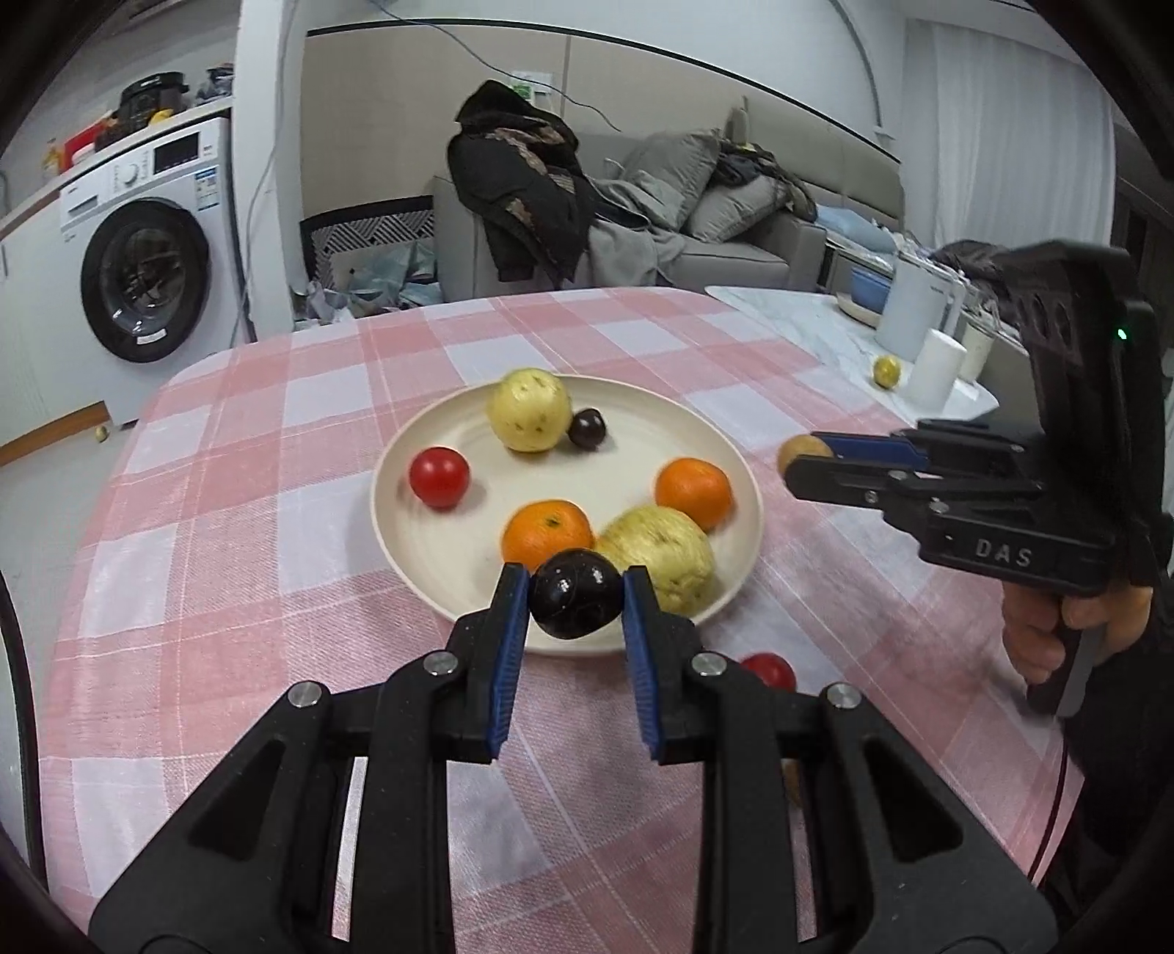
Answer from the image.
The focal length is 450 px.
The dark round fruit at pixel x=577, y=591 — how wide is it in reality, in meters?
About 0.025 meters.
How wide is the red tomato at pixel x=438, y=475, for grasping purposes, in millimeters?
About 31 millimeters.
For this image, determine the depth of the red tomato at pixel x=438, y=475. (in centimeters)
About 21.4 centimeters.
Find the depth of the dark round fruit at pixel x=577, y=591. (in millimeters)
About 111 millimeters.
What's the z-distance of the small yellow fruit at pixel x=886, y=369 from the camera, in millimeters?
About 604 millimeters.
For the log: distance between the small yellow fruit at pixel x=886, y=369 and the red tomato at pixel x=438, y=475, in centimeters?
About 71.7 centimeters.
